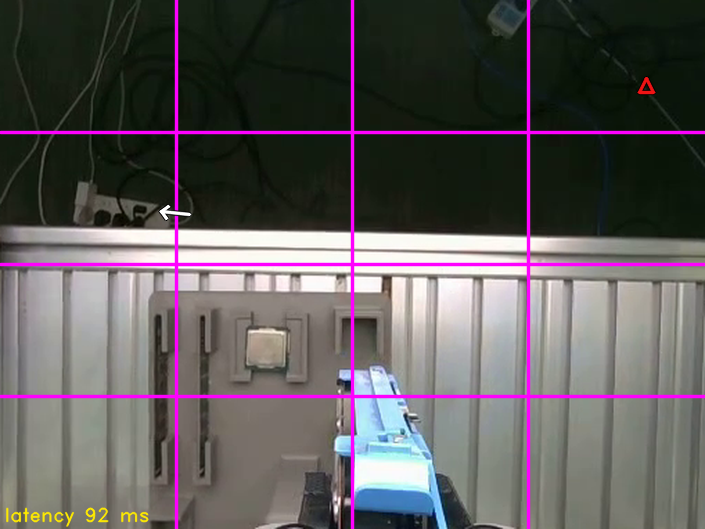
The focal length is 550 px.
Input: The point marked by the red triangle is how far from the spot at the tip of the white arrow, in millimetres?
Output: roughly 1201 mm
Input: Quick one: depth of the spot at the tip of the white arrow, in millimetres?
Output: roughly 1297 mm
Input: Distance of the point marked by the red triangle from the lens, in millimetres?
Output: roughly 1334 mm
